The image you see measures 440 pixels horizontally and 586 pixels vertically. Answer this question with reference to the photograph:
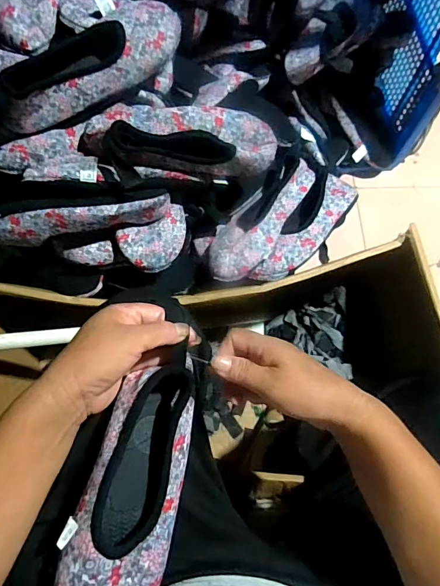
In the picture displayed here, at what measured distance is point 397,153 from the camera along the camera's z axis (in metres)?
1.003

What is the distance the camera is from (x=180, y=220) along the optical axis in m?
0.637

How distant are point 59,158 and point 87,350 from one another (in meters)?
0.345

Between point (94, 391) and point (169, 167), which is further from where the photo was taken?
point (169, 167)

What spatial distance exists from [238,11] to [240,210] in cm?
42.1

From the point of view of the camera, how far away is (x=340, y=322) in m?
0.808

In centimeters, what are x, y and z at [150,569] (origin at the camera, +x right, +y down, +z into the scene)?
(-5.9, 23.6, 34.9)

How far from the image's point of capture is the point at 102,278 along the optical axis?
66.8 centimetres

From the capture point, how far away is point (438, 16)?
837mm

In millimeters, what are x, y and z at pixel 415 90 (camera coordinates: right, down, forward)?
(430, -447, 937)

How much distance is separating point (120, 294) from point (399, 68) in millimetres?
828

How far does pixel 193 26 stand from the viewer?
2.473 ft

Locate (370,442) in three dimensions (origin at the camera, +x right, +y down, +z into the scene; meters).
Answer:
(0.121, 0.121, 0.335)

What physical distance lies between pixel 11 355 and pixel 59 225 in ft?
0.857

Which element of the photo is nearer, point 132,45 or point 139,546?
point 139,546

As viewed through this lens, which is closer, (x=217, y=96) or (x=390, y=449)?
(x=390, y=449)

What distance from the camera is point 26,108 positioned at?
1.716ft

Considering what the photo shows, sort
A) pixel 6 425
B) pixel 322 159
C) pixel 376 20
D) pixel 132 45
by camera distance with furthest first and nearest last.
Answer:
pixel 376 20, pixel 322 159, pixel 132 45, pixel 6 425

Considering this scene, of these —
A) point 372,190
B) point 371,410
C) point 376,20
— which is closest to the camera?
point 371,410

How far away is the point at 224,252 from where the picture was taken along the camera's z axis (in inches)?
25.37

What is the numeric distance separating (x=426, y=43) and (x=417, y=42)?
0.053 meters

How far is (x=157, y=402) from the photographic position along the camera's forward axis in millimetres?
402

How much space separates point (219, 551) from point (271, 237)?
441 millimetres
